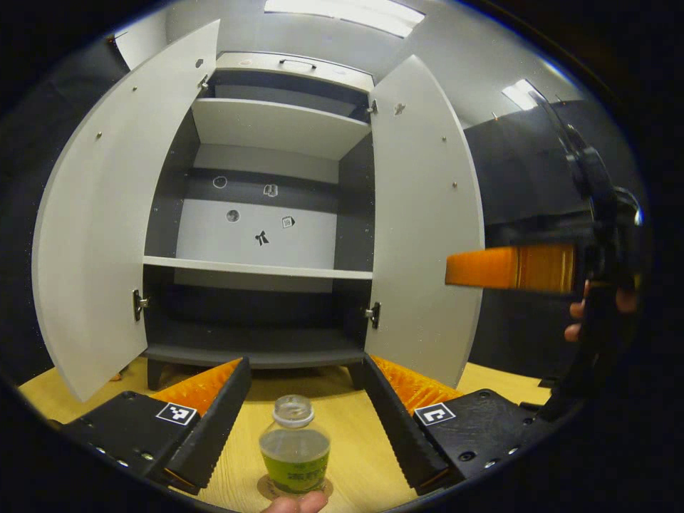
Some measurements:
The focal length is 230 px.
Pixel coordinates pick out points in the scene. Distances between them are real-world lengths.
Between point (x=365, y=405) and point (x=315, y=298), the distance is 398 millimetres.
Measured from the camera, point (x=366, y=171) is 560 millimetres away.
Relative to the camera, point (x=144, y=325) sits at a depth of 286 millimetres.
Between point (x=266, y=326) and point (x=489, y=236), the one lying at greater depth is point (x=489, y=236).
